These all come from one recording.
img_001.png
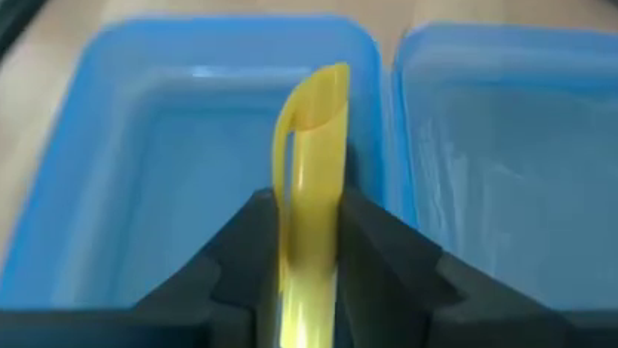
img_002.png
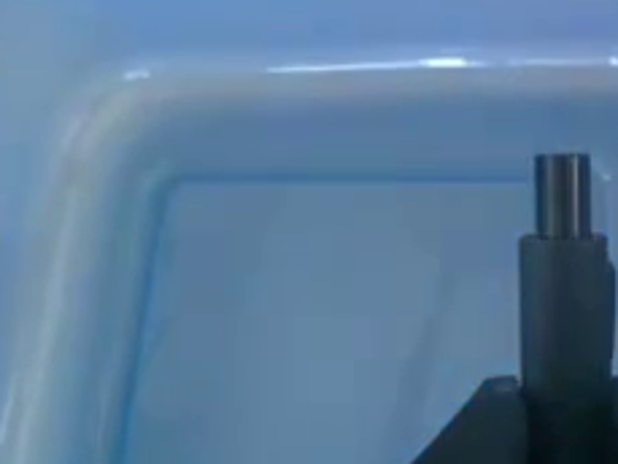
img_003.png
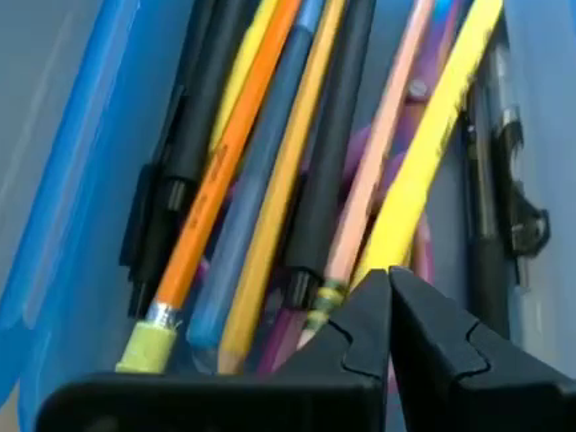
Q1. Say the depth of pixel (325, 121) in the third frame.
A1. 13.1 cm.

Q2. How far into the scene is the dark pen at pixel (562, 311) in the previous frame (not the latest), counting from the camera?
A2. 9.0 cm.

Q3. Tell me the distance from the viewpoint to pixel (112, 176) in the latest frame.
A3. 14.5 cm.

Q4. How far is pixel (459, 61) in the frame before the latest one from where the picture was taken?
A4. 17.2 cm.

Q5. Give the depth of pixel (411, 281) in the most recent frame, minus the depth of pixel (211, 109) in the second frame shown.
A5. -9.8 cm.

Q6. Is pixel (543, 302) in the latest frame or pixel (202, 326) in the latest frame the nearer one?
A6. Pixel (202, 326) in the latest frame.

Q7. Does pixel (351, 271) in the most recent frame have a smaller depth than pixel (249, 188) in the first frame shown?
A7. Yes.

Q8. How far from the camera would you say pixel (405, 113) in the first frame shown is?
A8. 23.8 cm.

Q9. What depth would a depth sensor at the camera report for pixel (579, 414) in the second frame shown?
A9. 8.8 cm.

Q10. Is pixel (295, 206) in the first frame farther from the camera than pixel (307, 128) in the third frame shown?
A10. No.

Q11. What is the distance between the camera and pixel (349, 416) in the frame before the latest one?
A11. 15.7 cm.

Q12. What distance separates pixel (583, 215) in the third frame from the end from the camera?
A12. 21.3 cm.

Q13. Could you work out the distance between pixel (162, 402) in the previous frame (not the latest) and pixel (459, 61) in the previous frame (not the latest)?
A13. 8.7 cm.

